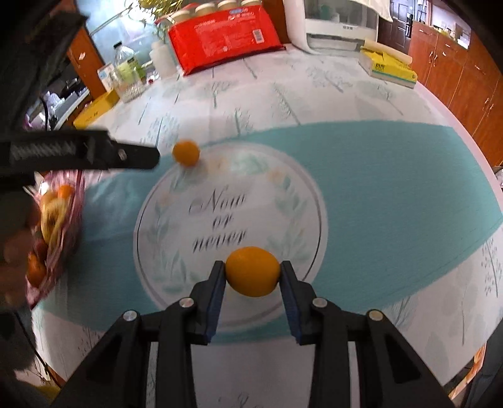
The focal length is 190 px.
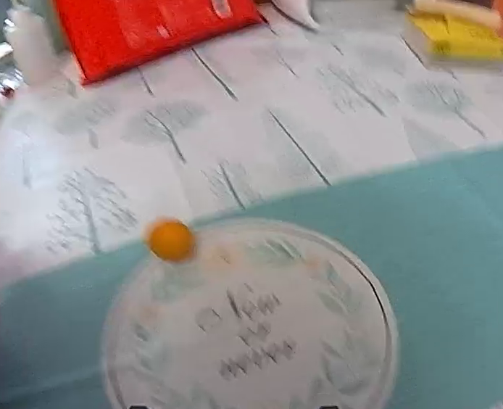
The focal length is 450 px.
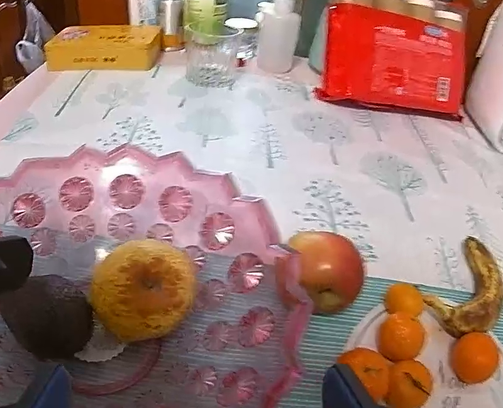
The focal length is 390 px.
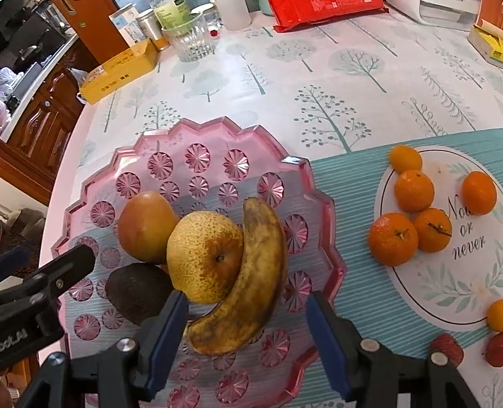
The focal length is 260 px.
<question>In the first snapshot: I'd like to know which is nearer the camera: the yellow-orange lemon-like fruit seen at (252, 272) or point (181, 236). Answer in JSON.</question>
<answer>{"answer": "yellow-orange lemon-like fruit seen at (252, 272)"}</answer>
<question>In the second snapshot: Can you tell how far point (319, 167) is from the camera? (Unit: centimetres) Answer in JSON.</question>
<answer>{"answer_cm": 41.1}</answer>
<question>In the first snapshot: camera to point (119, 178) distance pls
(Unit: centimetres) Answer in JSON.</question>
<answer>{"answer_cm": 24.0}</answer>
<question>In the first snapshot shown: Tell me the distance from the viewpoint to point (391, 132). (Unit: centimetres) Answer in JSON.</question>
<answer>{"answer_cm": 20.7}</answer>
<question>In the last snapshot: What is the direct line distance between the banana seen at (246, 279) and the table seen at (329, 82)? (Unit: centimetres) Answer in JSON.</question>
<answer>{"answer_cm": 29.6}</answer>
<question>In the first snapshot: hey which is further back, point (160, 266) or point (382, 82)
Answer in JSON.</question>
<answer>{"answer": "point (382, 82)"}</answer>
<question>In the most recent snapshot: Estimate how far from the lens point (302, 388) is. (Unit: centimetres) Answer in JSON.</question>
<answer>{"answer_cm": 16.6}</answer>
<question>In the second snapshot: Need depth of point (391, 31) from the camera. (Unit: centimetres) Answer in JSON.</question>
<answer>{"answer_cm": 66.0}</answer>
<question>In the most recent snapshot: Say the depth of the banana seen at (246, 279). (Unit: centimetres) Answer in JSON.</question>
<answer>{"answer_cm": 16.2}</answer>
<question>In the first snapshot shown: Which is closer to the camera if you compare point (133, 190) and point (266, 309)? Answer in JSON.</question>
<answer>{"answer": "point (266, 309)"}</answer>
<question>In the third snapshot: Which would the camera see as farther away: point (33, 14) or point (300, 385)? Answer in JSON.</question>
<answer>{"answer": "point (33, 14)"}</answer>
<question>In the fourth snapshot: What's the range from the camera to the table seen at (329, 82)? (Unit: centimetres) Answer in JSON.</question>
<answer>{"answer_cm": 31.7}</answer>
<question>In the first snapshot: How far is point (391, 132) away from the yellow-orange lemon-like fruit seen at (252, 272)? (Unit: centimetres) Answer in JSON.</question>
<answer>{"answer_cm": 27.5}</answer>
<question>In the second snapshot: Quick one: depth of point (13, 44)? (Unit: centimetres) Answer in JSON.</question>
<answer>{"answer_cm": 58.0}</answer>
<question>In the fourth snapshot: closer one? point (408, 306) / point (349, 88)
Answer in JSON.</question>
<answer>{"answer": "point (408, 306)"}</answer>
